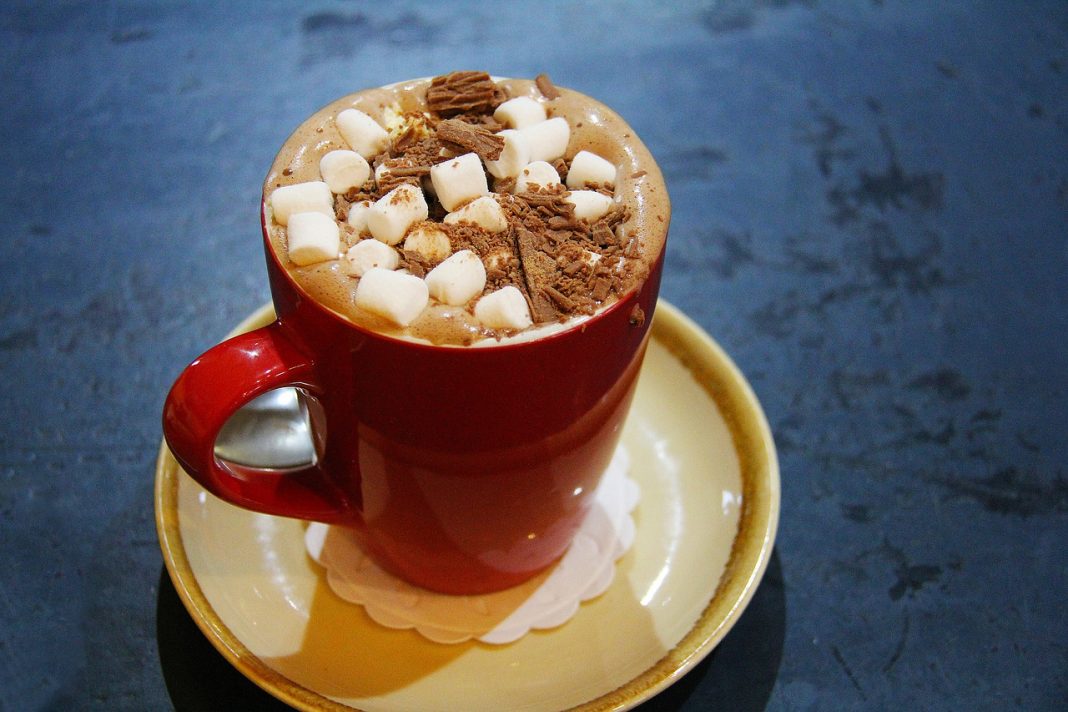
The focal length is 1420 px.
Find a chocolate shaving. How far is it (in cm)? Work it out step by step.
Position in the image: (536, 275)
Opposite edges: (524, 227), (548, 320)
Apparent size = √((548 - 524)² + (320 - 227)²) = 96 px
Actual size ≈ 2.1 cm
Distance = focal length × actual size / apparent size = 1420 × 2.1 / 96 = 31.1 cm
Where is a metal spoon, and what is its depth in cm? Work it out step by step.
Position in the image: (268, 432)
Opposite edges: (215, 446), (309, 422)
Apparent size = √((309 - 215)² + (446 - 422)²) = 97 px
Actual size ≈ 2.6 cm
Distance = focal length × actual size / apparent size = 1420 × 2.6 / 97 = 38.1 cm
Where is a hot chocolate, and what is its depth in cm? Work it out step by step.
Position in the image: (466, 209)
Opposite edges: (264, 206), (668, 209)
Apparent size = √((668 - 264)² + (209 - 206)²) = 404 px
Actual size ≈ 9.1 cm
Distance = focal length × actual size / apparent size = 1420 × 9.1 / 404 = 32.0 cm
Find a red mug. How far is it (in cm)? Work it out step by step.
Position in the image: (424, 431)
Opposite edges: (163, 418), (616, 440)
Apparent size = √((616 - 163)² + (440 - 418)²) = 454 px
Actual size ≈ 10.2 cm
Distance = focal length × actual size / apparent size = 1420 × 10.2 / 454 = 31.9 cm
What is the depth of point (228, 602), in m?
0.347
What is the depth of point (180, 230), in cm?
49.1
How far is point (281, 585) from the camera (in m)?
0.360
